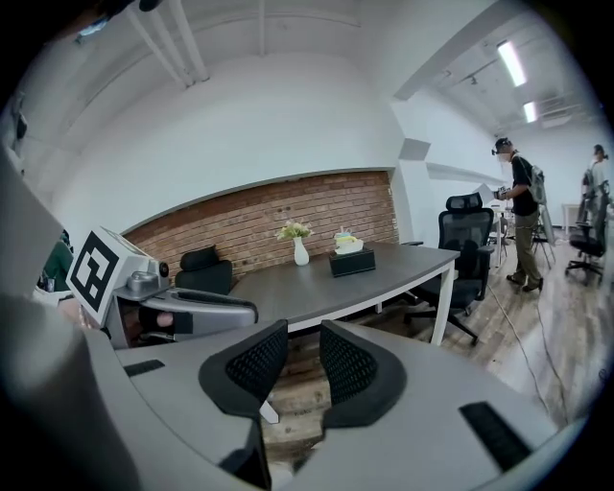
Q: the depth at the tissue box seen at (x=351, y=262) (centimeters)? Digits only.
A: 64.4
Q: Is the surface at (x=395, y=187) farther from the camera than the surface at (x=216, y=177), or is it the other way around?
A: surface at (x=395, y=187)
Q: How far away from the viewer does the surface at (x=179, y=164) sit (centimeters)? Digits only.
A: 81.3
Q: How far is the surface at (x=360, y=313) from me, looking through this camera (centimeters)? Digits only.
A: 136.8
Q: Range to the surface at (x=205, y=280) (centimeters)? Digits only.
A: 91.0
Q: Depth-wise, the surface at (x=313, y=315) or the surface at (x=315, y=196): which comes first?
A: surface at (x=313, y=315)
